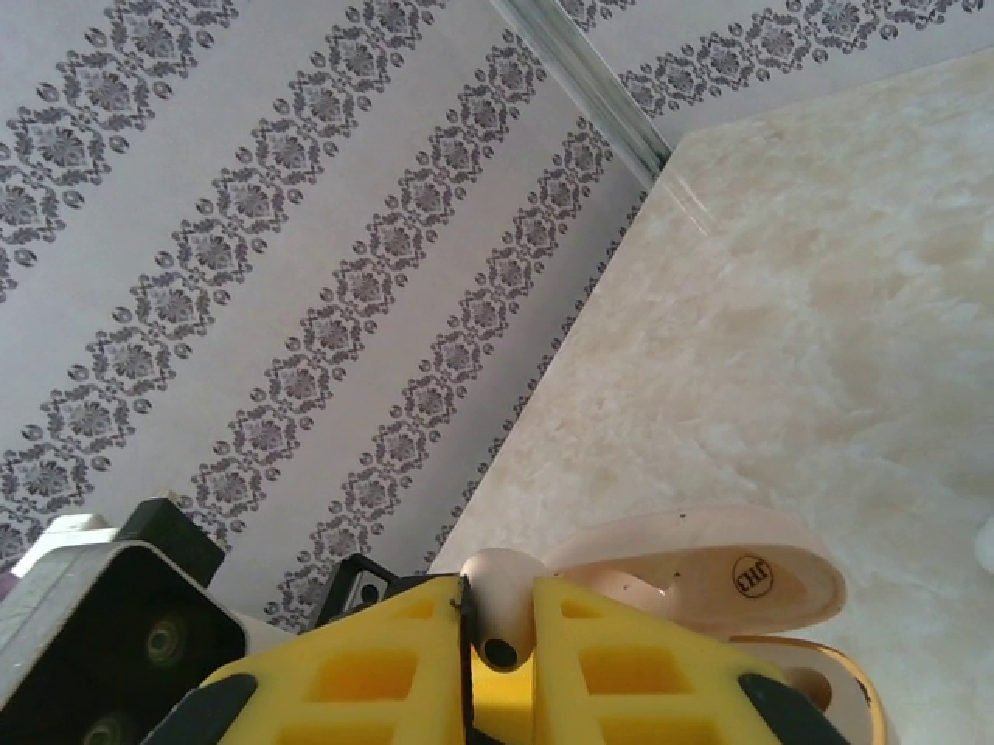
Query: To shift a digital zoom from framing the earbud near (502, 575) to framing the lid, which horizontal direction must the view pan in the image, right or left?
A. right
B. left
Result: A
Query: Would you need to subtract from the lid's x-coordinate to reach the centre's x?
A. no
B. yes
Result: B
